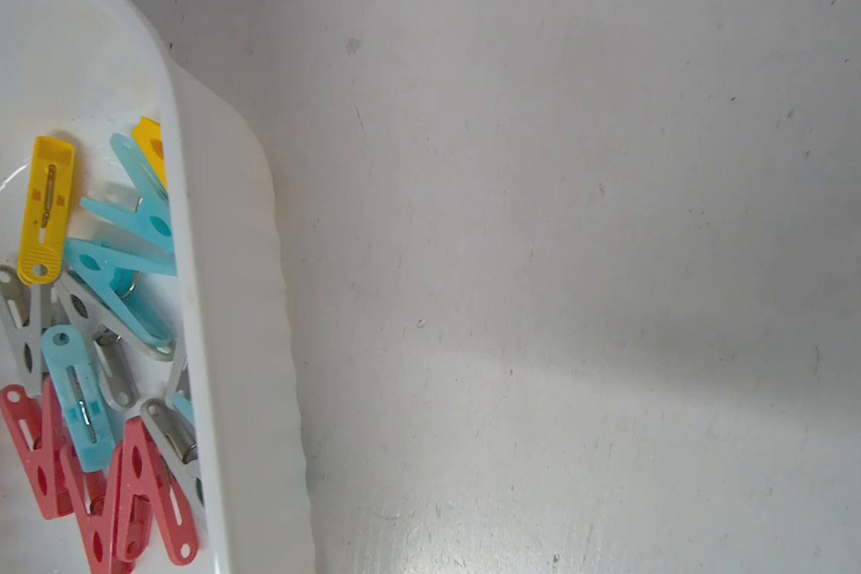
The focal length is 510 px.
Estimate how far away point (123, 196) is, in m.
0.200
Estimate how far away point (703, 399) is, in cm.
15.7
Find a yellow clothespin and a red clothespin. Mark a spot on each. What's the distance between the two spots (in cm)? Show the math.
Yellow clothespin: at (53, 155), depth ~ 19.9 cm
Red clothespin: at (19, 406), depth ~ 21.1 cm
Offset in the image plane ~ 9.7 cm
Depth offset = 21.1 - 19.9 = 1.2 cm
Distance = sqrt(offset in the image plane**2 + depth offset**2) = sqrt(9.7**2 + 1.2**2) = 9.8 cm
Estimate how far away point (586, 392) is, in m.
0.165
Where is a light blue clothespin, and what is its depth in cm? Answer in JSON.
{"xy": [149, 221], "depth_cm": 18.8}
